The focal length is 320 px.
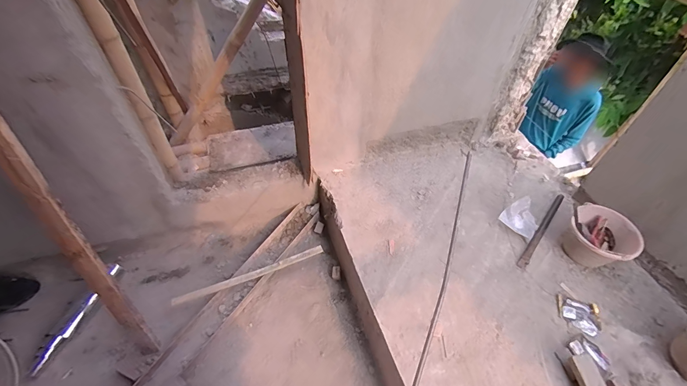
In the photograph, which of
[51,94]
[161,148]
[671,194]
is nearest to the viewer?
[51,94]

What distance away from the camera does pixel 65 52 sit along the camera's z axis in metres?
0.831

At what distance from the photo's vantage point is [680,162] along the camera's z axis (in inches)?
41.87

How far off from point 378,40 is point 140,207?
116.8 cm

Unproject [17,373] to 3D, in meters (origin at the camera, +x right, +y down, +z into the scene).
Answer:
(-1.227, 0.680, 1.219)

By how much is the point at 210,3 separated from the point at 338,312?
5.505ft

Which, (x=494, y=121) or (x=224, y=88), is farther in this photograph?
(x=224, y=88)

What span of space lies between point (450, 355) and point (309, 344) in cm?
56.0

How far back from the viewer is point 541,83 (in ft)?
6.065

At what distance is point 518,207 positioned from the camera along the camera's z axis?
1306mm

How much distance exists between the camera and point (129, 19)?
1.300 meters

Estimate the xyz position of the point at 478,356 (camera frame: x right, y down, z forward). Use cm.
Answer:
(44.9, 54.3, 107.8)

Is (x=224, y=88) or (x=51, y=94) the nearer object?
(x=51, y=94)

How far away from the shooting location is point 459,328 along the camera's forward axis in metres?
1.132

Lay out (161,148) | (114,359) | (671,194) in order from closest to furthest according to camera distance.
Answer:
(671,194) → (114,359) → (161,148)

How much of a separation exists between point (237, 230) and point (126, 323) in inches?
23.97

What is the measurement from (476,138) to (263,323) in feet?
4.403

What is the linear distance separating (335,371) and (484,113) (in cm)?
130.7

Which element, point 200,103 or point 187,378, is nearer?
point 187,378

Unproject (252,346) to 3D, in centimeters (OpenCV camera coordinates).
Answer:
(-36.8, 62.0, 130.6)

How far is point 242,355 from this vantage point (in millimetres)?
1283

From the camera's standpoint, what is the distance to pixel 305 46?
1017 mm

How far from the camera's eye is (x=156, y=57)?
4.970ft
